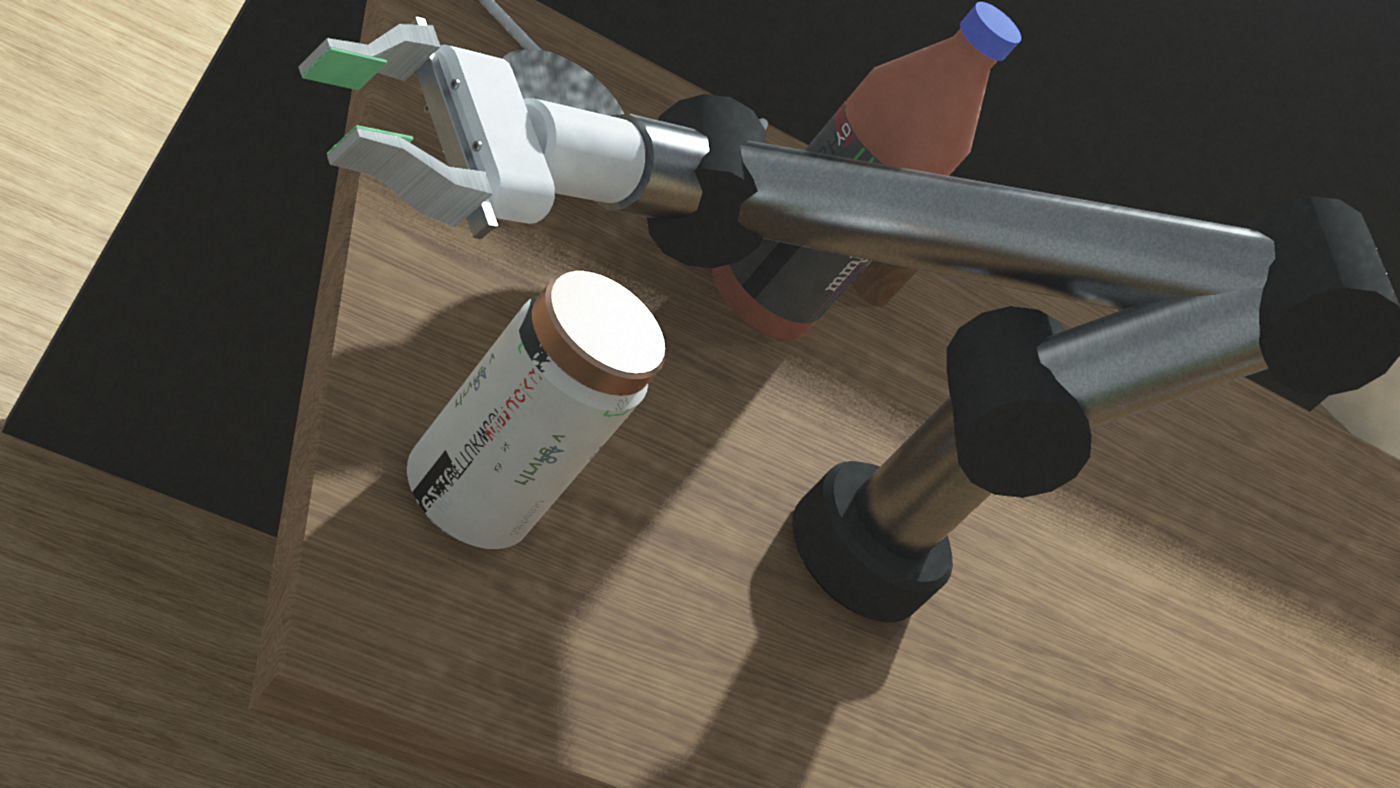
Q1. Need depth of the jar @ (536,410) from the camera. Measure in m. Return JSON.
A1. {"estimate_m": 0.808}

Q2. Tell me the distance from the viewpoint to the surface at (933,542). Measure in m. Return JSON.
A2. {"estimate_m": 0.986}

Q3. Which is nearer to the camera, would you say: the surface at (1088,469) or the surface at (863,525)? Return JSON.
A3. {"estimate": "surface at (863,525)"}

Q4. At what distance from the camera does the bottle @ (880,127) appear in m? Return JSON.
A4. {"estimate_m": 1.035}

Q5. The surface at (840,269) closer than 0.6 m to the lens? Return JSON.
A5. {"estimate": false}

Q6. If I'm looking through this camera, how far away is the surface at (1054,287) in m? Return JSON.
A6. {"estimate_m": 0.942}

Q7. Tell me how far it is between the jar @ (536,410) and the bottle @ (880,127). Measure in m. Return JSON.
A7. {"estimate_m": 0.316}

